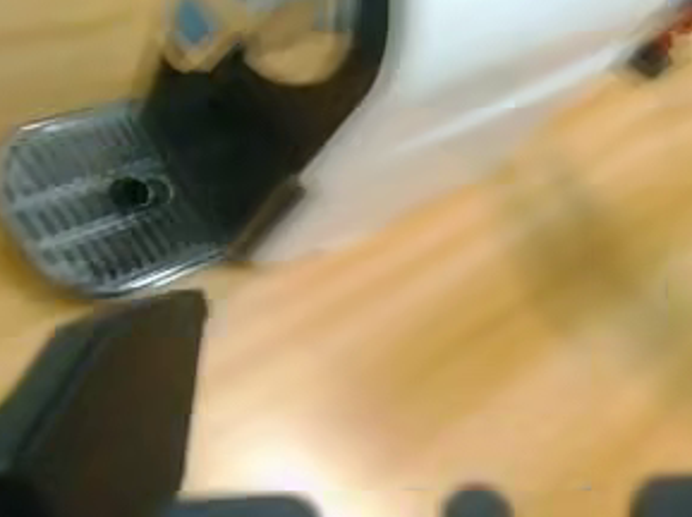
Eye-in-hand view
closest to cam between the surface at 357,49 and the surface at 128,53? the surface at 357,49
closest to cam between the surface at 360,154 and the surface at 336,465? the surface at 360,154
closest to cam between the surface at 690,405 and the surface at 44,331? the surface at 44,331
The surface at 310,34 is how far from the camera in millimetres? 238 millimeters
